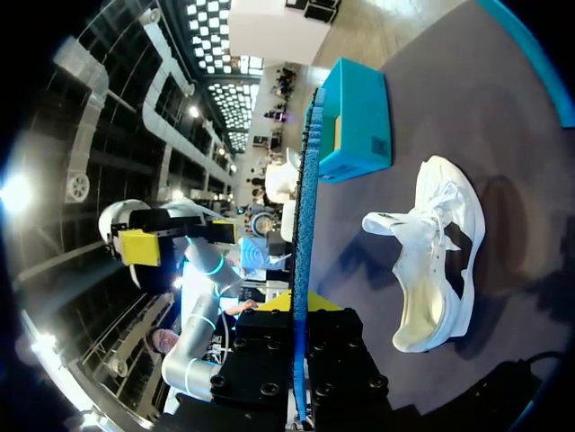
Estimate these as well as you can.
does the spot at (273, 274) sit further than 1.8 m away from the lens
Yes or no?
yes

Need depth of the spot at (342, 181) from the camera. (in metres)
0.661 m

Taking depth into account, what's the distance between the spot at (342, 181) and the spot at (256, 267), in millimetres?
2766 mm

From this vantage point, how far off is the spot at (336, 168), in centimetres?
50.5 cm

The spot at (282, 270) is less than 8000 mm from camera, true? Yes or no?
yes

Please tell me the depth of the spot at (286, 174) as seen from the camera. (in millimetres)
2309 mm

